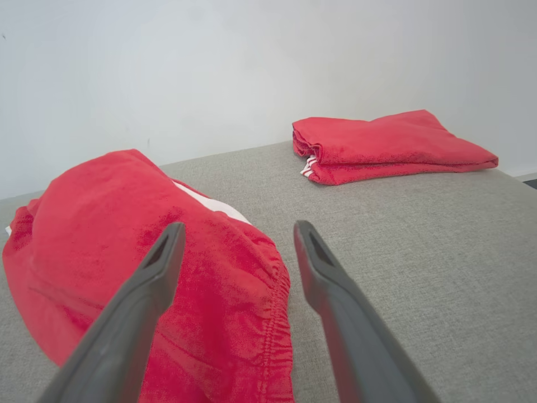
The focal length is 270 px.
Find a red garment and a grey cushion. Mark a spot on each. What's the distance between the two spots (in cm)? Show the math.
Red garment: at (398, 144), depth ≈ 30.5 cm
Grey cushion: at (473, 261), depth ≈ 19.7 cm
Gap across the image ≈ 11.5 cm
Depth gap = 30.5 - 19.7 = 10.8 cm
Total distance = sqrt(gap across the image^2 + depth gap^2) = sqrt(11.5^2 + 10.8^2) = 15.8 cm
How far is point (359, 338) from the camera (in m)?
0.06
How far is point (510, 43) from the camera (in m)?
0.54
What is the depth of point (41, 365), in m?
0.18
